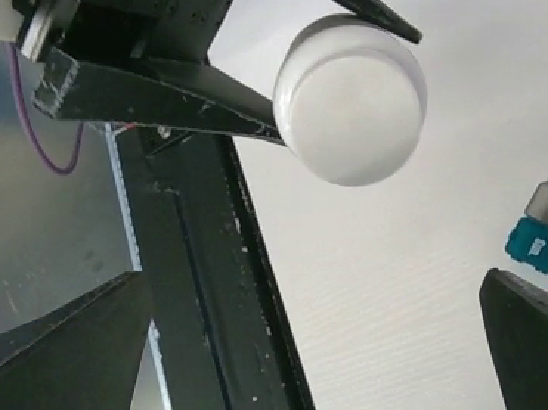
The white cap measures 1.9 in across.
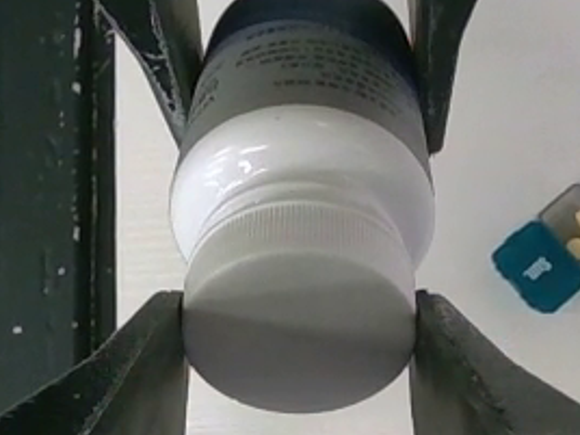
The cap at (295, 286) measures 1.4 in across.
